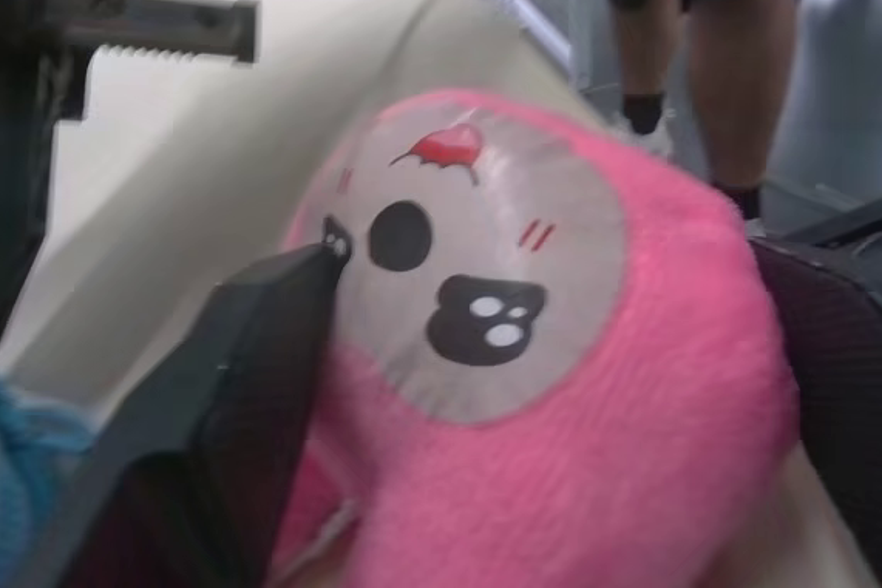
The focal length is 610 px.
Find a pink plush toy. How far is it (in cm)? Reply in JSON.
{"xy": [564, 355], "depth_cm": 7.1}
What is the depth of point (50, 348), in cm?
15.9
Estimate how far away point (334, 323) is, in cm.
8.9
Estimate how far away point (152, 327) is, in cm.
15.9
